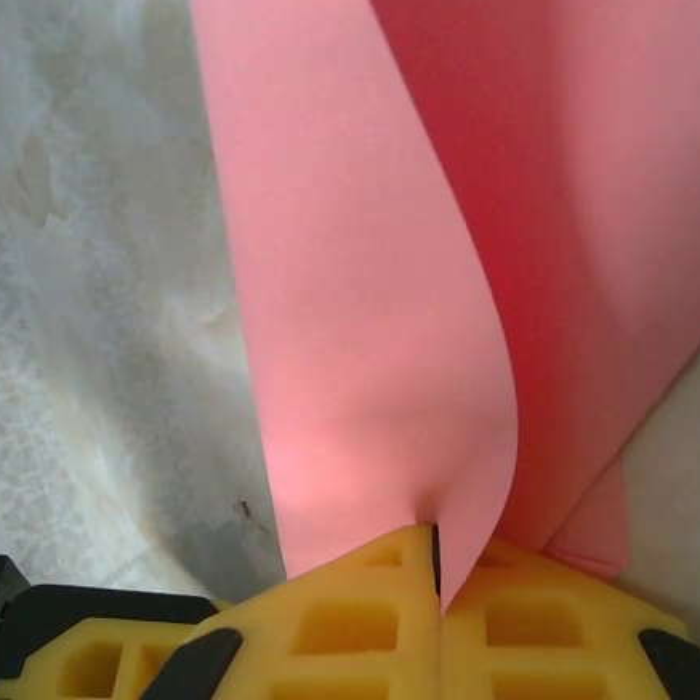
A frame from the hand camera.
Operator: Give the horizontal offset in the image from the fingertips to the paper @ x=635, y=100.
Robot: Best guess: 1.7 cm right.
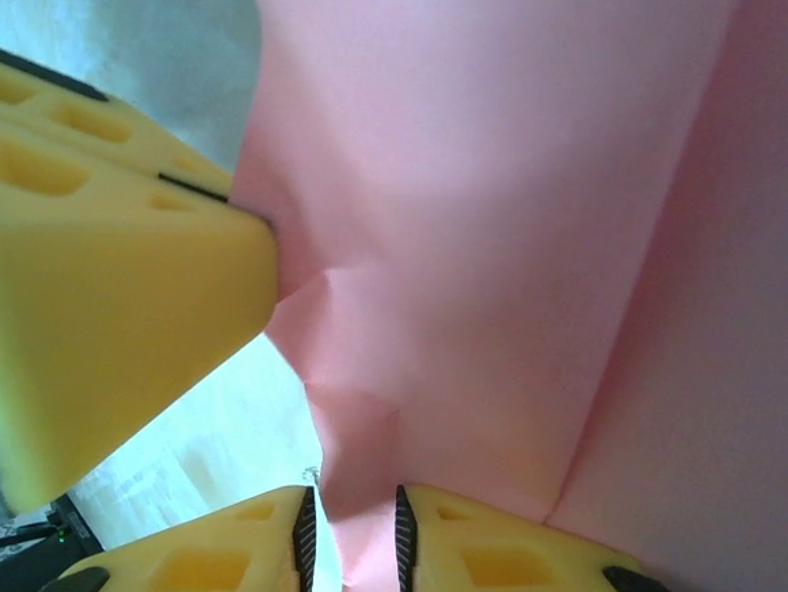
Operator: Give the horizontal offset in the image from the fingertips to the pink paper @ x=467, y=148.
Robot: Best guess: 1.3 cm right.
